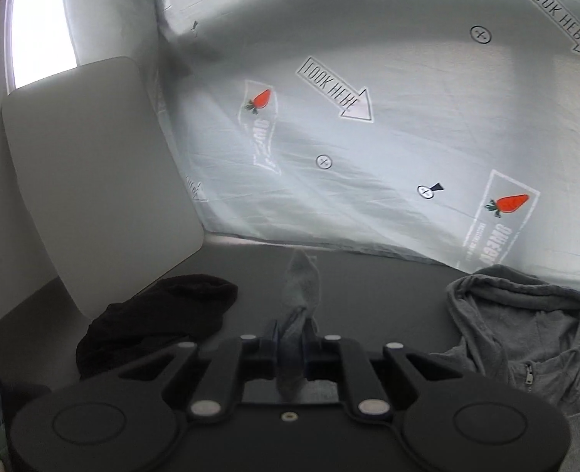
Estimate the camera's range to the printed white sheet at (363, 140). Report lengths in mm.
425 mm from the camera.
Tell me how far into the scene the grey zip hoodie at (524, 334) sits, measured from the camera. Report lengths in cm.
I'd say 29.3 cm.
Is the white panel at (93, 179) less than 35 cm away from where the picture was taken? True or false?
false
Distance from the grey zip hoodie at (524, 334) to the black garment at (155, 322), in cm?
About 57.7 cm.
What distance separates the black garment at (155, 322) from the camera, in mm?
The depth is 422 mm.
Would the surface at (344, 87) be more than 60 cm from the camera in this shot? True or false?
false
